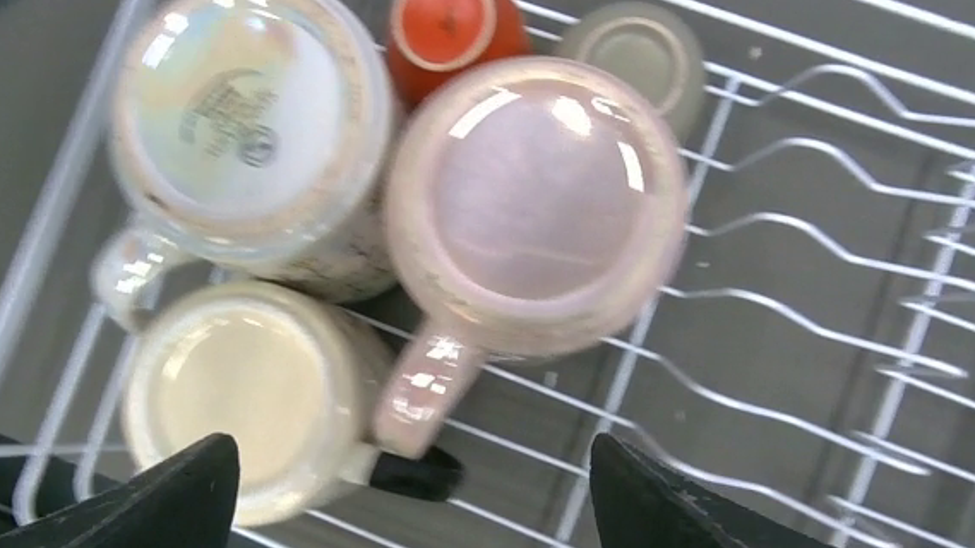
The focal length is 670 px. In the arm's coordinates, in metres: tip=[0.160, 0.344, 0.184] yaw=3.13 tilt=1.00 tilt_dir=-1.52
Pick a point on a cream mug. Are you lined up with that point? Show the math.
Cream mug: pixel (538, 199)
Spot straight below the gripper: (445, 447)
Error right in the picture ≈ 0.031 m
Error up in the picture ≈ 0.069 m
Picture right, in the arm's axes = (cos(yaw), sin(yaw)) = (cos(3.13), sin(3.13)) = (-1.000, 0.012)
Picture up, in the arm's axes = (-sin(yaw), cos(yaw)) = (-0.012, -1.000)
Move = error right × picture right + error up × picture up = 0.031 × (-1.000, 0.012) + 0.069 × (-0.012, -1.000) = (-0.032, -0.069) m
Goal = tip + move = (0.160, 0.344) + (-0.032, -0.069) = (0.128, 0.275) m
Length of the move = √((-0.032)² + (-0.069)²) = 0.076 m
Lined up (within 0.02 m)? 0.076 ≥ 0.02, so no
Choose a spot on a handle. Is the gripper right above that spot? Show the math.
Handle: pixel (439, 365)
Spot straight below the gripper: (445, 447)
Error right in the picture ≈ 0.002 m
Error up in the picture ≈ 0.026 m
Picture right, in the arm's axes = (cos(yaw), sin(yaw)) = (cos(3.13), sin(3.13)) = (-1.000, 0.012)
Picture up, in the arm's axes = (-sin(yaw), cos(yaw)) = (-0.012, -1.000)
Move = error right × picture right + error up × picture up = 0.002 × (-1.000, 0.012) + 0.026 × (-0.012, -1.000) = (-0.002, -0.026) m
Goal = tip + move = (0.160, 0.344) + (-0.002, -0.026) = (0.158, 0.318) m
Length of the move = √((-0.002)² + (-0.026)²) = 0.026 m
Lined up (within 0.02 m)? 0.026 ≥ 0.02, so no
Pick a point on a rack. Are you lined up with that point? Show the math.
Rack: pixel (809, 129)
Spot straight below the gripper: (445, 447)
Error right in the picture ≈ 0.170 m
Error up in the picture ≈ 0.149 m
Picture right, in the arm's axes = (cos(yaw), sin(yaw)) = (cos(3.13), sin(3.13)) = (-1.000, 0.012)
Picture up, in the arm's axes = (-sin(yaw), cos(yaw)) = (-0.012, -1.000)
Move = error right × picture right + error up × picture up = 0.170 × (-1.000, 0.012) + 0.149 × (-0.012, -1.000) = (-0.172, -0.147) m
Goal = tip + move = (0.160, 0.344) + (-0.172, -0.147) = (-0.012, 0.197) m
Length of the move = √((-0.172)² + (-0.147)²) = 0.226 m
Lined up (within 0.02 m)? 0.226 ≥ 0.02, so no
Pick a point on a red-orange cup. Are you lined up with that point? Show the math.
Red-orange cup: pixel (454, 19)
Spot straight below the gripper: (445, 447)
Error right in the picture ≈ 0.006 m
Error up in the picture ≈ 0.158 m
Picture right, in the arm's axes = (cos(yaw), sin(yaw)) = (cos(3.13), sin(3.13)) = (-1.000, 0.012)
Picture up, in the arm's axes = (-sin(yaw), cos(yaw)) = (-0.012, -1.000)
Move = error right × picture right + error up × picture up = 0.006 × (-1.000, 0.012) + 0.158 × (-0.012, -1.000) = (-0.008, -0.158) m
Goal = tip + move = (0.160, 0.344) + (-0.008, -0.158) = (0.152, 0.186) m
Length of the move = √((-0.008)² + (-0.158)²) = 0.158 m
Lined up (within 0.02 m)? 0.158 ≥ 0.02, so no
